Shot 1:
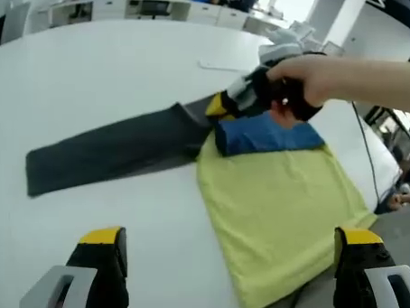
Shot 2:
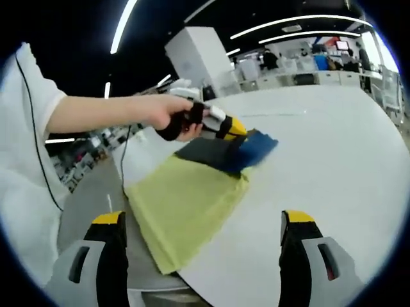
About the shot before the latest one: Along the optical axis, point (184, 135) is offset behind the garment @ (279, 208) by 54 mm.
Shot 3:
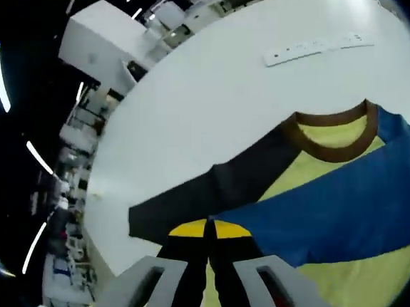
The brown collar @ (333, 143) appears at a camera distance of 136 mm.
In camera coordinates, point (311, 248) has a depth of 110 mm.
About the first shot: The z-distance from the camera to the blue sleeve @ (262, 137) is 385 mm.
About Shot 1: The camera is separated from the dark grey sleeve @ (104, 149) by 281 mm.
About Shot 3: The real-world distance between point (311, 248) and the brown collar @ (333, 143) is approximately 128 mm.
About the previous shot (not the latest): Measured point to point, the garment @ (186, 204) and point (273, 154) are 229 mm apart.
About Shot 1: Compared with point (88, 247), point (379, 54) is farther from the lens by 2539 mm.
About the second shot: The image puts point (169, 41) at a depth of 2625 mm.
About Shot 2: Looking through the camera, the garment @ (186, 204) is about 272 mm away.
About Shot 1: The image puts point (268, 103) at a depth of 262 mm.
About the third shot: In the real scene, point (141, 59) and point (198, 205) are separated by 2678 mm, point to point.
